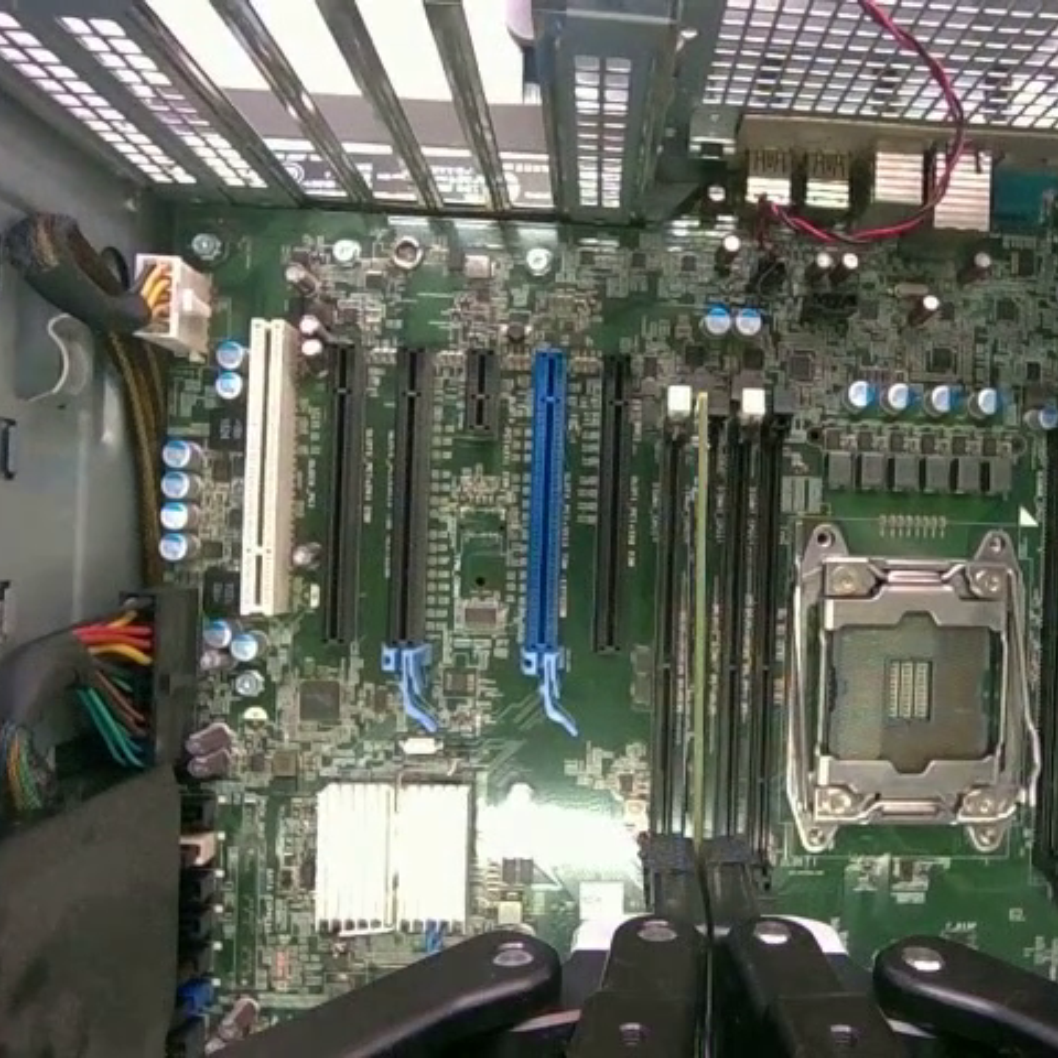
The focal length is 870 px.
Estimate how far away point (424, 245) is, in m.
0.269
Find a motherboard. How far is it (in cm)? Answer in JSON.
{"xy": [594, 541], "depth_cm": 27.2}
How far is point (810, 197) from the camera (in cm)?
26.2
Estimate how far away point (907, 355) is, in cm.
27.9
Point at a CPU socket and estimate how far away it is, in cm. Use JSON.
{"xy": [911, 728], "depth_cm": 27.6}
